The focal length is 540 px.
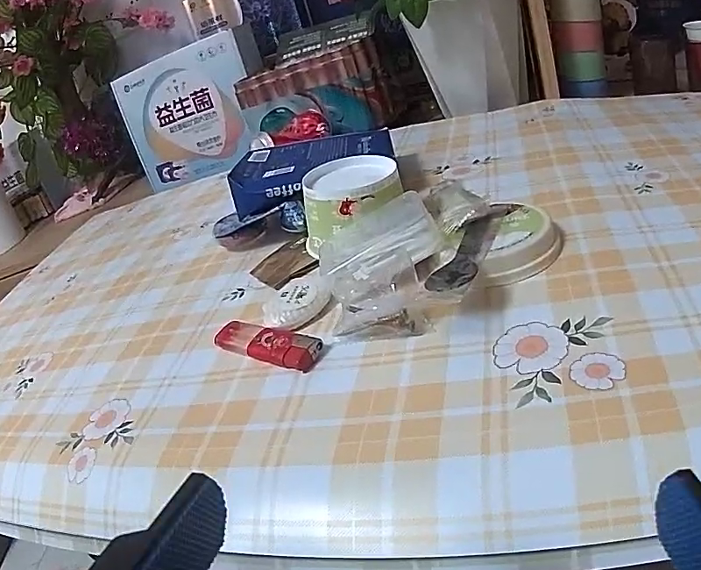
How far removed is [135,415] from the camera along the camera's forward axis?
317mm

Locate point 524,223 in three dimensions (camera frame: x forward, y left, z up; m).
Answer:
(0.331, -0.110, 0.041)

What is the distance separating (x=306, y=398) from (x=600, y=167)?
0.318 meters

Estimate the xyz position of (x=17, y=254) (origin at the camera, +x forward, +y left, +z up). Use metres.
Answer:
(1.106, 0.796, 0.086)

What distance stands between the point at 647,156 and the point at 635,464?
33.6 cm

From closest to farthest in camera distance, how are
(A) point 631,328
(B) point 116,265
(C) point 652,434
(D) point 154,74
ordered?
(C) point 652,434, (A) point 631,328, (B) point 116,265, (D) point 154,74

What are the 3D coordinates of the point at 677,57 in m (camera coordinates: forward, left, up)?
(0.623, -0.451, 0.342)

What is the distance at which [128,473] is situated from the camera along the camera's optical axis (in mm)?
271

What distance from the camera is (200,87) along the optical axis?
83.3 centimetres

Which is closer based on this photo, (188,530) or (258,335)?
(188,530)

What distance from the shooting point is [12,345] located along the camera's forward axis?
1.652ft

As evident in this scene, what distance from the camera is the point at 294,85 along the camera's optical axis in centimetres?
72.3

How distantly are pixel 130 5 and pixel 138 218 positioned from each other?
2.237ft

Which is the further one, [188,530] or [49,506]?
[49,506]

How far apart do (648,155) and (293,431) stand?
38.3cm

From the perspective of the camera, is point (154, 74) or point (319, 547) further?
point (154, 74)

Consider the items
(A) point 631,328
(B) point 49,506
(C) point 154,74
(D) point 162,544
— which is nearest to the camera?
(D) point 162,544

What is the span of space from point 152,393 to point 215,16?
78.3 centimetres

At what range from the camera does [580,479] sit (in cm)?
18.7

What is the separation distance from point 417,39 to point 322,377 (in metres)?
0.550

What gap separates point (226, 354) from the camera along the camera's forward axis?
0.342 metres

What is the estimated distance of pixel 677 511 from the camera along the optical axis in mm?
86

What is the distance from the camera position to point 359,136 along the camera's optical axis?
538 millimetres
